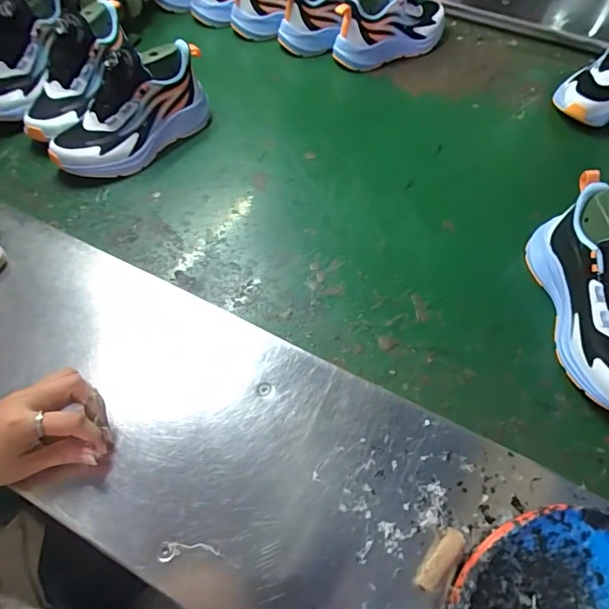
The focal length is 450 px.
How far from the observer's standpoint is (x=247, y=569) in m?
0.354

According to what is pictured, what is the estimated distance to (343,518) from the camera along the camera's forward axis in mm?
373

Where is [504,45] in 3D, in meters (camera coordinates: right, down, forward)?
(0.369, -0.478, 0.830)

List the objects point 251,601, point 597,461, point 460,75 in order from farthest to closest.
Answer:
1. point 460,75
2. point 597,461
3. point 251,601

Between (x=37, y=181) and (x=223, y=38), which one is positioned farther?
(x=223, y=38)

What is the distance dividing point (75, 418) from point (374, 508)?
0.846 feet

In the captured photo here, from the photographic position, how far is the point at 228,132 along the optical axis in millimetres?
690

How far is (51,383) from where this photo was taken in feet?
1.228

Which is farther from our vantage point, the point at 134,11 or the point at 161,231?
the point at 134,11

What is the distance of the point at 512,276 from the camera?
561 millimetres

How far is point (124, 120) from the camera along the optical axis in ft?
1.963

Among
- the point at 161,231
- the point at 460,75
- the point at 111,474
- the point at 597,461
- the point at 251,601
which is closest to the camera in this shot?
the point at 251,601

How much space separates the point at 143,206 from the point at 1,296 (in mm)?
201

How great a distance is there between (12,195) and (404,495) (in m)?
0.602

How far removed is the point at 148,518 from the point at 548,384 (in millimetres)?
413

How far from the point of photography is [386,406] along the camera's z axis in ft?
1.403

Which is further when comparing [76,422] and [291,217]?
[291,217]

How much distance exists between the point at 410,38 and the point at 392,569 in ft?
2.625

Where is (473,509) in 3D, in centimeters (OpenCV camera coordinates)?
(14.3, 17.4, 38.0)

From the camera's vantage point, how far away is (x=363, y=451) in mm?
404

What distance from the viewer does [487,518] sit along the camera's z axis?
1.238 ft

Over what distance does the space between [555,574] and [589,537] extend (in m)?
0.039

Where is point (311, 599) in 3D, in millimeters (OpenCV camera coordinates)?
(5, 226, 344)
